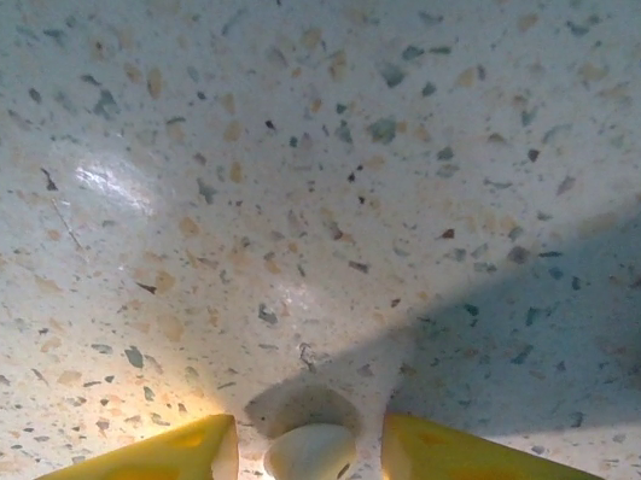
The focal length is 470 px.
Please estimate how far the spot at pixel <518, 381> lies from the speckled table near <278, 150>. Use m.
0.061 m
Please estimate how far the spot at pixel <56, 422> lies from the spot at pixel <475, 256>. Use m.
0.087 m
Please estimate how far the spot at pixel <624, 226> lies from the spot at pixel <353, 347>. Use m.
0.046 m
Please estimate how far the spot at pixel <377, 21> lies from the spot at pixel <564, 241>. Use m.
0.042 m
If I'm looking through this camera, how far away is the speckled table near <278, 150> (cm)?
6.5 cm
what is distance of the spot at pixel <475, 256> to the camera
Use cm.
7.3 cm
